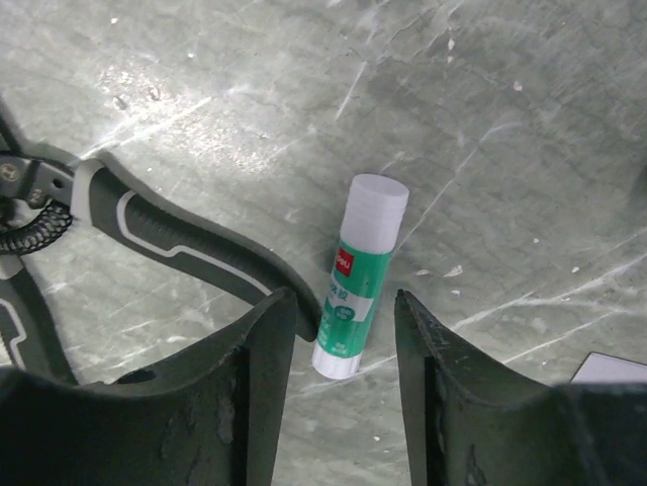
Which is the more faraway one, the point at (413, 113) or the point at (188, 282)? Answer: The point at (188, 282).
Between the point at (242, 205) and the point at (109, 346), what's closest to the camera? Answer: The point at (242, 205).
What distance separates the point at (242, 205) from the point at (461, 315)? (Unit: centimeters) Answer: About 10.1 cm.
